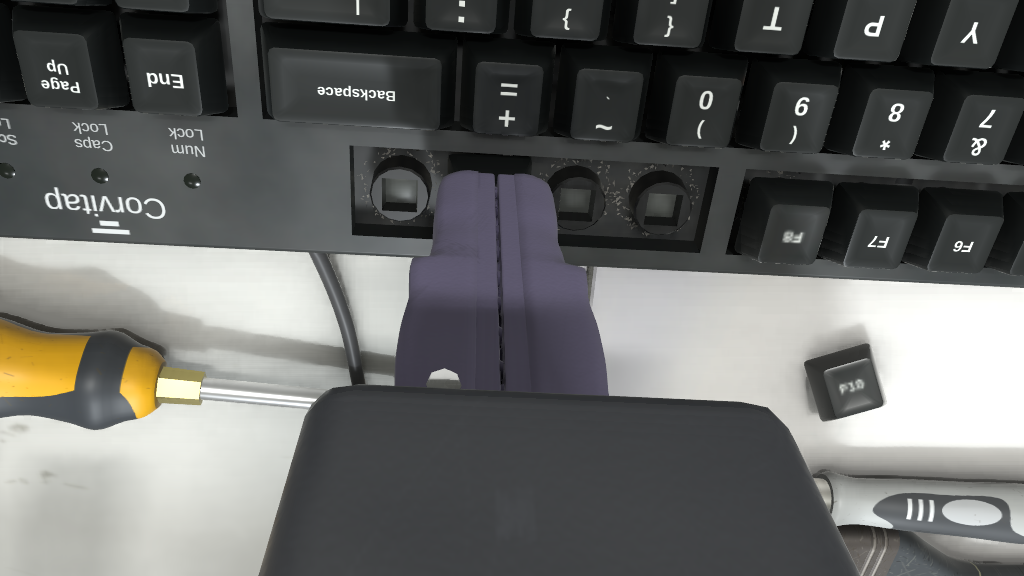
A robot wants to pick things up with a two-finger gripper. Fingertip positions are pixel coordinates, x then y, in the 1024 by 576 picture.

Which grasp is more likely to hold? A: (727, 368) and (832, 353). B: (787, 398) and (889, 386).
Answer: B

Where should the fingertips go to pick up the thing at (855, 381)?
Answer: [[770, 412], [910, 338]]

